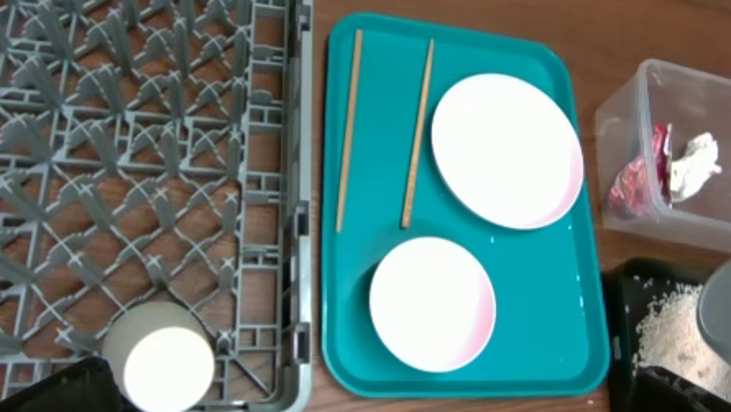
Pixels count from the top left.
> Depth estimate for the cup at pixel (165,370), please.
A) 0.346 meters
B) 0.208 meters
A)
> Quick one: the spot at (18,163) or the spot at (643,54), which is farther out from the camera?
A) the spot at (643,54)
B) the spot at (18,163)
A)
> the depth at the spot at (237,132)?
A) 0.147 meters
B) 0.510 meters
C) 0.274 meters
B)
> Which one is farther, camera-wise: the spot at (196,368) or the spot at (404,140)?
A) the spot at (404,140)
B) the spot at (196,368)
A)
> I want to know how far the spot at (697,233) is from the camera.
A) 0.380 meters
B) 0.251 meters
C) 0.574 meters
C)
> What's the depth to the spot at (388,206)?
A) 0.550 meters
B) 0.824 meters
A)
> Now find how far the spot at (196,368) is from the cup at pixel (165,370).
A) 0.019 meters
B) 0.009 meters
A)
